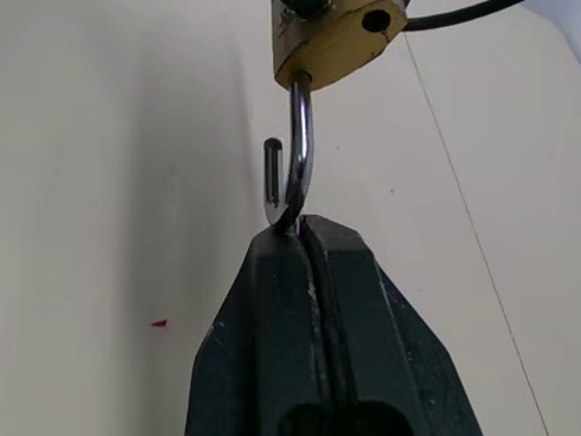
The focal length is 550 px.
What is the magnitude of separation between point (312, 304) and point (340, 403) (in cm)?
1.4

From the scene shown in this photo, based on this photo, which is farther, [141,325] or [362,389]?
[141,325]

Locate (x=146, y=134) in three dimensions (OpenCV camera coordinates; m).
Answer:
(-0.071, -0.041, 0.264)

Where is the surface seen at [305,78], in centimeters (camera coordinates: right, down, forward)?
(0.3, -2.6, 10.1)

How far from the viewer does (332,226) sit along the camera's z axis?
0.086m

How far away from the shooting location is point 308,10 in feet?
0.294

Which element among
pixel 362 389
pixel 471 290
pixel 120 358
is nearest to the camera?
pixel 362 389

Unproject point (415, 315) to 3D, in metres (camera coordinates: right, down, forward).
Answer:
(0.016, 0.012, 0.073)

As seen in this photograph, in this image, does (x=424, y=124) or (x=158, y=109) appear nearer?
(x=158, y=109)

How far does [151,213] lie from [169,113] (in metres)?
0.063

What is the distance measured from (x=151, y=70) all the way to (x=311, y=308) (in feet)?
0.808

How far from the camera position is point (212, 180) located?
10.73 inches

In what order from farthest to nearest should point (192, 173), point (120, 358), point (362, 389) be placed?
point (192, 173) > point (120, 358) > point (362, 389)

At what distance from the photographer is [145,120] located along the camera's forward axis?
268 mm

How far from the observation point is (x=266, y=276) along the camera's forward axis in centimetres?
7.4

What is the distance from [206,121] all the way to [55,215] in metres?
0.103

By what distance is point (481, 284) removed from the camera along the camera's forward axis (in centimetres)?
36.1

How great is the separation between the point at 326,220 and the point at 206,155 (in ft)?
0.654

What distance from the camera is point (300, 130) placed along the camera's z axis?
0.094 meters

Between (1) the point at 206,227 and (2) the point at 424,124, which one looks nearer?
(1) the point at 206,227

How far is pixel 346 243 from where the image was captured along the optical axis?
0.080 metres

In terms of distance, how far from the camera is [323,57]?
98 mm
